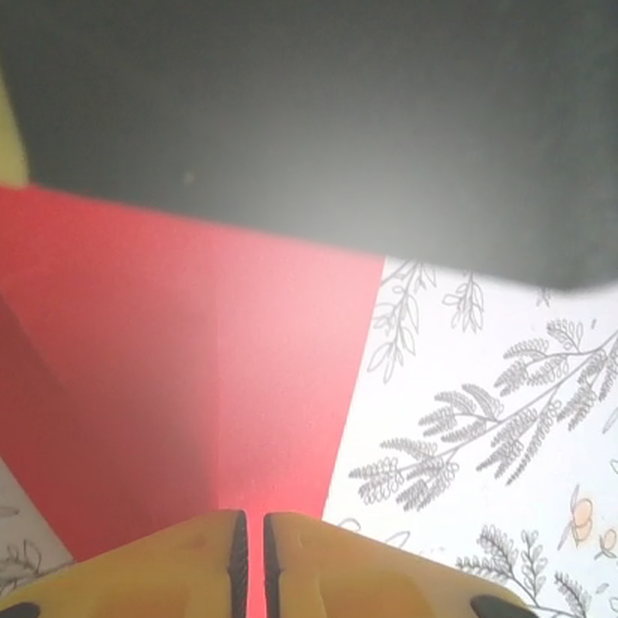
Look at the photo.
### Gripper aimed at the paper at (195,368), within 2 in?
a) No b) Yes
b)

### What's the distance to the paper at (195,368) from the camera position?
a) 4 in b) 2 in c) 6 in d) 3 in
a)

